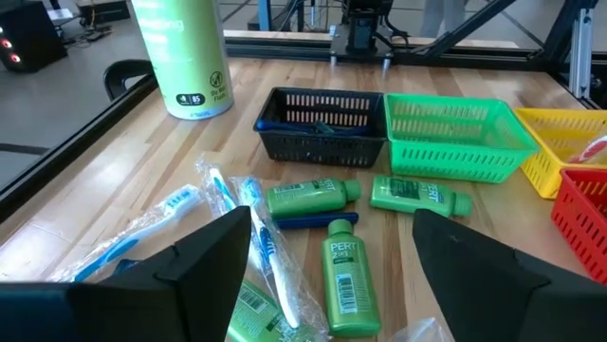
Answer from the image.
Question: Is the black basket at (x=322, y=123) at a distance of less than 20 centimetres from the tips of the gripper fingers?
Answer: no

